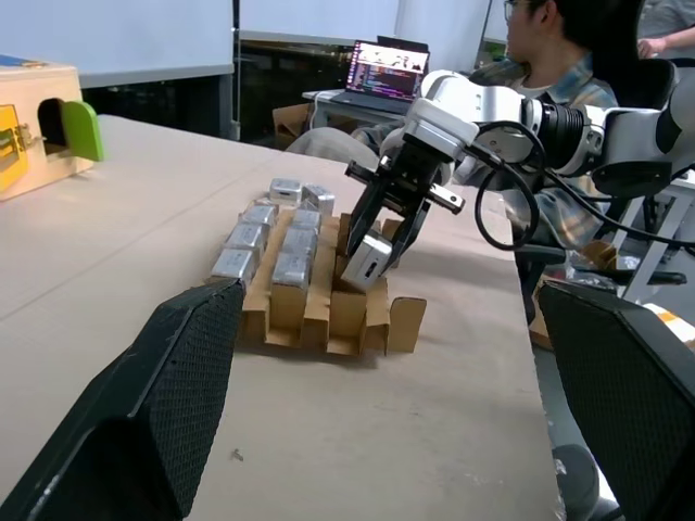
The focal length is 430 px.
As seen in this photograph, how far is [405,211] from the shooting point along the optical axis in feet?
1.122

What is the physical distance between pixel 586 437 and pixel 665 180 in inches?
15.26

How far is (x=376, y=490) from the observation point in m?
0.232

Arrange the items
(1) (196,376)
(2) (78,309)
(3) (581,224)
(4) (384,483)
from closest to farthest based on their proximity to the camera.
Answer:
(1) (196,376), (4) (384,483), (2) (78,309), (3) (581,224)

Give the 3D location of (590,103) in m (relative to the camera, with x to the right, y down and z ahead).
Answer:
(0.489, -0.325, 0.852)

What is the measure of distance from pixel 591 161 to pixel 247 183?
42.9 centimetres

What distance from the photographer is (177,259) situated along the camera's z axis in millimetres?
414

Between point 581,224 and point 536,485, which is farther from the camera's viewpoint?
point 581,224

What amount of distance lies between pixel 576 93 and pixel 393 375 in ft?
2.807

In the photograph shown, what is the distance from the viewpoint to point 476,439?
10.61 inches

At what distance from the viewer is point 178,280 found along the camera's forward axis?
15.16 inches

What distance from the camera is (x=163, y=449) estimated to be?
2.46 inches

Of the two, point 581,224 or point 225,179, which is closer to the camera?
point 225,179

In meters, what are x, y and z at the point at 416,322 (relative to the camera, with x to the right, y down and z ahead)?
(0.051, 0.043, 0.316)

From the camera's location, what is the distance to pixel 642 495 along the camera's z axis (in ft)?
0.218

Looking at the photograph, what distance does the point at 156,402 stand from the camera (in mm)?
61

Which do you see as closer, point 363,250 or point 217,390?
point 217,390

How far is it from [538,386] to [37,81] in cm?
59.6

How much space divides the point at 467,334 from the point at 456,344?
18mm

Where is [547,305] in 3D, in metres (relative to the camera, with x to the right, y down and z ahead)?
(0.047, 0.010, 0.100)

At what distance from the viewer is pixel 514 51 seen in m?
0.978

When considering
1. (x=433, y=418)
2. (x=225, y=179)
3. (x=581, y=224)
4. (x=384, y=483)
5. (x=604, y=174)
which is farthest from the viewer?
(x=581, y=224)

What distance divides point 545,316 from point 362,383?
0.702ft
